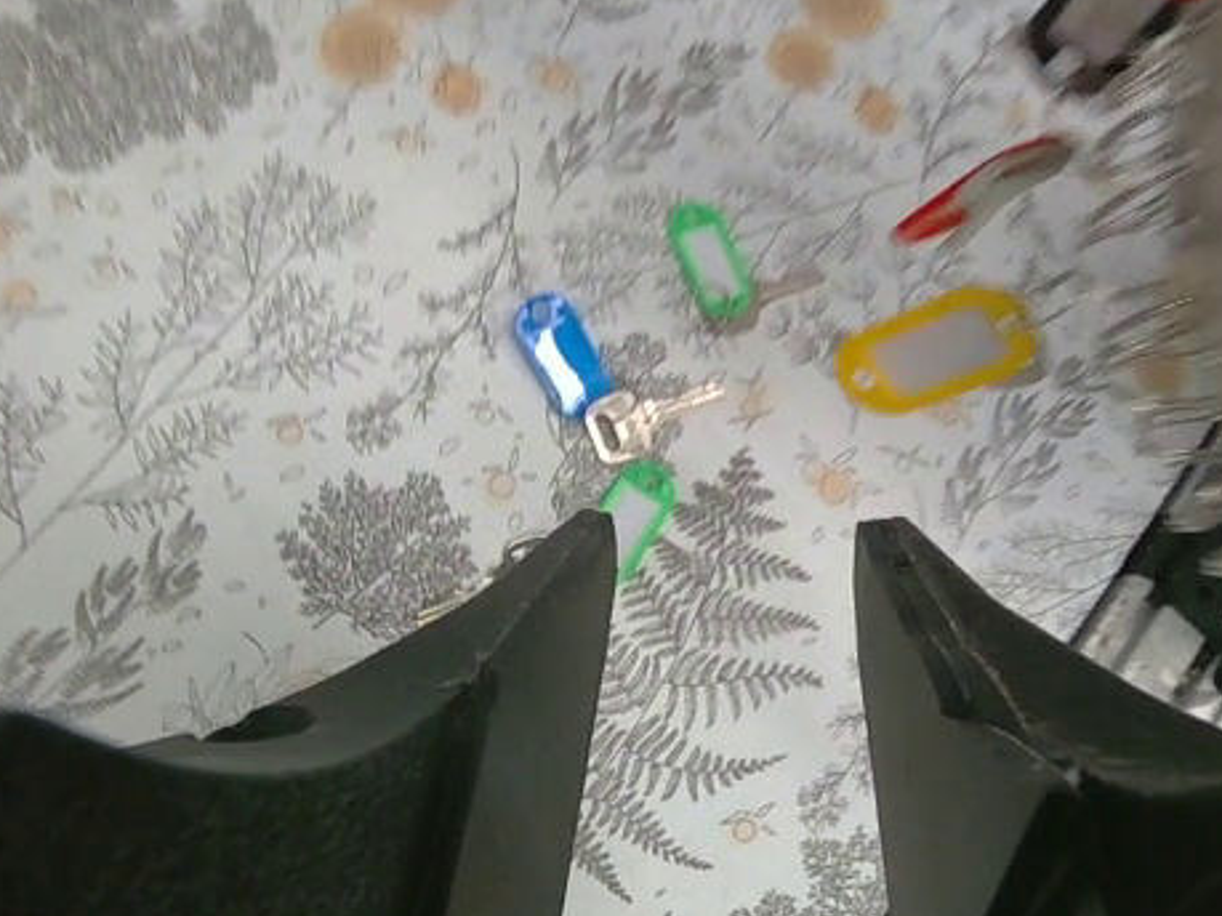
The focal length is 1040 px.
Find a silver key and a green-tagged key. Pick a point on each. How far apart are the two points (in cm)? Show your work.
Silver key: pixel (621, 422), depth ≈ 37.5 cm
Green-tagged key: pixel (709, 256), depth ≈ 40.1 cm
Offset across the image ≈ 7.0 cm
Depth offset = 40.1 − 37.5 = 2.6 cm
Distance = √(offset across the image² + depth offset²) = √(7.0² + 2.6²) = 7.5 cm
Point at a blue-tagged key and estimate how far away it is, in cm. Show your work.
Pixel: (563, 355)
Edges: (532, 300), (589, 405)
Size in pixels = √((589 − 532)² + (405 − 300)²) = 119 px
Real size ≈ 4.3 cm
Distance from the camera = focal length × real size ÷ size in pixels = 1040 × 4.3 ÷ 119 = 37.6 cm
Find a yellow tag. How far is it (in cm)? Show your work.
Pixel: (965, 342)
Edges: (921, 306), (950, 398)
Size in pixels = √((950 − 921)² + (398 − 306)²) = 96 px
Real size ≈ 3.9 cm
Distance from the camera = focal length × real size ÷ size in pixels = 1040 × 3.9 ÷ 96 = 42.2 cm
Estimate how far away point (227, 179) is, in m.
0.364
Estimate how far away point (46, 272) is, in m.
0.340
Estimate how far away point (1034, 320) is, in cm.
43.5
